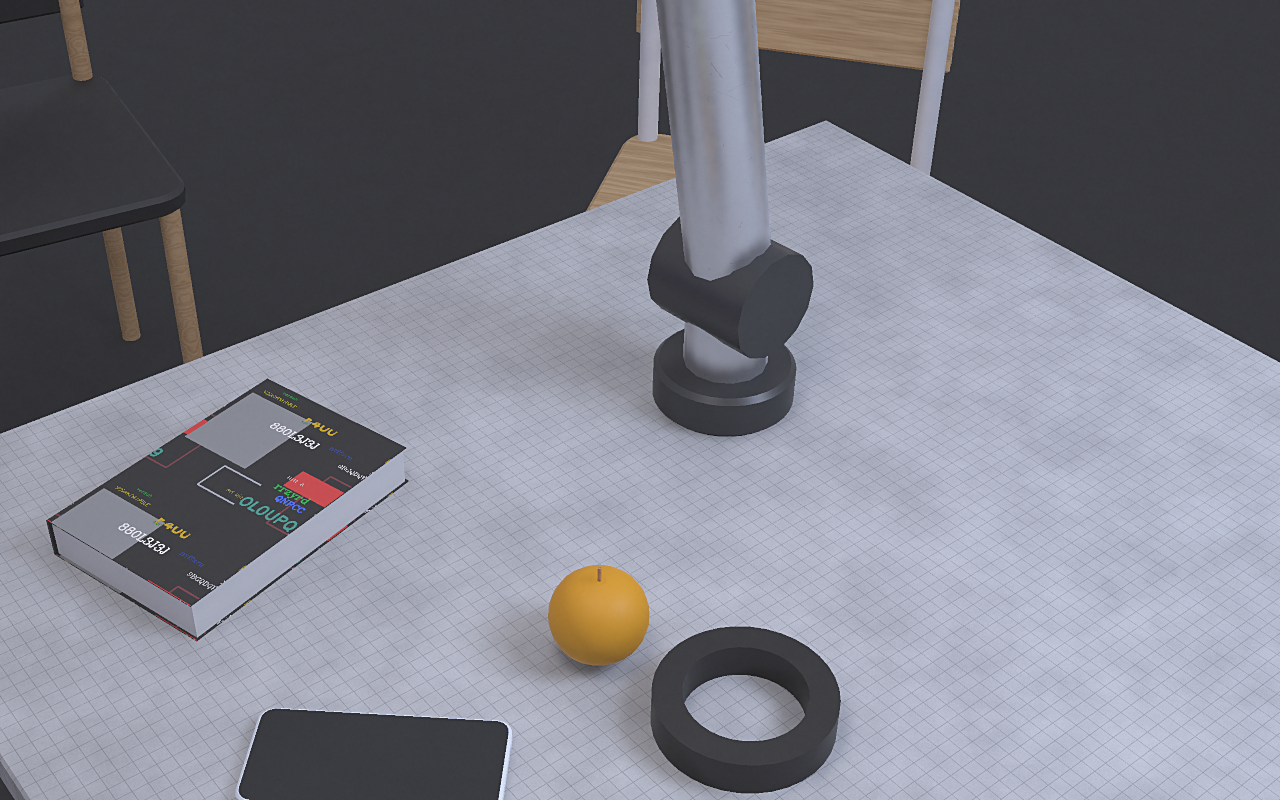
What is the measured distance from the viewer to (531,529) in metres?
1.147

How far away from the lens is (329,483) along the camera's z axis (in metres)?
1.133

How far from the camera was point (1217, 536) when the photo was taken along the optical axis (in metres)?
1.159

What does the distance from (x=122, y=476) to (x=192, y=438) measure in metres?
0.057

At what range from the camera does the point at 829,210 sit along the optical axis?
1.506 metres

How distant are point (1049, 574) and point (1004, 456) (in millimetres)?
127

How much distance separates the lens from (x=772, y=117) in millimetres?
3409

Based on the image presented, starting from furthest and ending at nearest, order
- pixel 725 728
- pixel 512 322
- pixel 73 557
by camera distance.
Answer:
1. pixel 512 322
2. pixel 73 557
3. pixel 725 728

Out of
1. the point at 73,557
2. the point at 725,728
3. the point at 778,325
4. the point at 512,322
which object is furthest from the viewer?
the point at 512,322

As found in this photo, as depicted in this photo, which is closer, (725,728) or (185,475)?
(725,728)

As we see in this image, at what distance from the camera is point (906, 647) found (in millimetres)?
1064

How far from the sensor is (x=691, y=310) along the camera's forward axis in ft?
3.924

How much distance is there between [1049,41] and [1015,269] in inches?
97.60

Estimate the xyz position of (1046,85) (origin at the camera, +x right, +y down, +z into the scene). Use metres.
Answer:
(0.863, -0.667, 3.560)

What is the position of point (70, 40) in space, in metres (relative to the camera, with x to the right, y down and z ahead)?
(-0.817, -0.516, 2.406)

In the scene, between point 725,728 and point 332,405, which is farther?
point 332,405

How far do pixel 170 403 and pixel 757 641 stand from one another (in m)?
0.498

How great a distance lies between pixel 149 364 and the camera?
104.97 inches

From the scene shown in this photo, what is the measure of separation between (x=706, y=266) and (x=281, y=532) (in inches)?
13.42

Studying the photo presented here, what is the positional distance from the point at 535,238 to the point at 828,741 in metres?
0.619

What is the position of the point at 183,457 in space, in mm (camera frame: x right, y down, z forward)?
(-313, 39, 1151)

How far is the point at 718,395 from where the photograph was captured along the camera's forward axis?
1.217 meters
